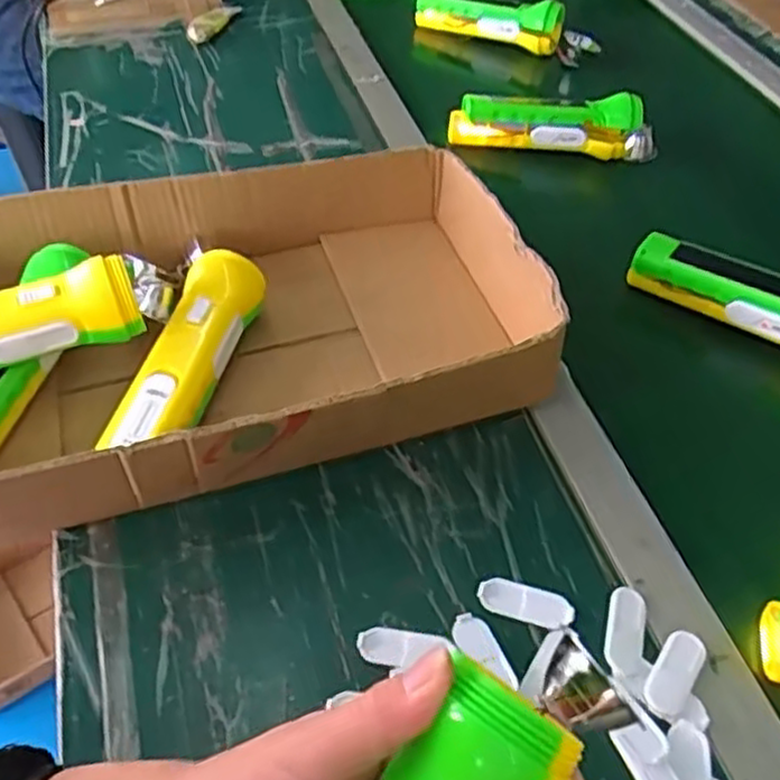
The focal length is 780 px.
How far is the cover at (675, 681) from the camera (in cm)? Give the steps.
Edge pixels: (692, 633), (656, 715)
True size ≈ 4.6 cm
Size in pixels = √((692 − 656)² + (715 − 633)²) = 90 px
Distance from the camera = focal length × true size ÷ size in pixels = 780 × 4.6 ÷ 90 = 39.9 cm
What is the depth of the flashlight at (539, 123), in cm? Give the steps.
Edge pixels: (447, 127), (651, 127)
True size ≈ 19.4 cm
Size in pixels = 651 − 447 = 204 px
Distance from the camera = focal length × true size ÷ size in pixels = 780 × 19.4 ÷ 204 = 74.2 cm
